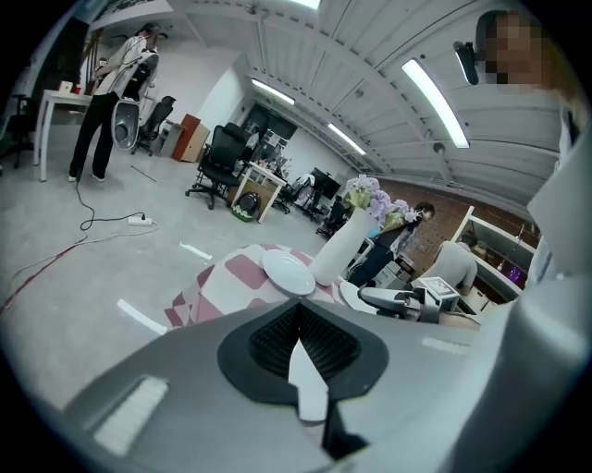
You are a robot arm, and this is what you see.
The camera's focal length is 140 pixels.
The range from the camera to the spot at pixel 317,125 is 11.7 feet.
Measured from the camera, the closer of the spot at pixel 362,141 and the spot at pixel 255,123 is the spot at pixel 362,141.
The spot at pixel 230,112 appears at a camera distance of 9.7 feet.
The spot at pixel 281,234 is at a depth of 7.6 feet.
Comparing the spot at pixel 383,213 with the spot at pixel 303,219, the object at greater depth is the spot at pixel 303,219.
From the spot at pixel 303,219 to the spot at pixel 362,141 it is 9.3 feet.
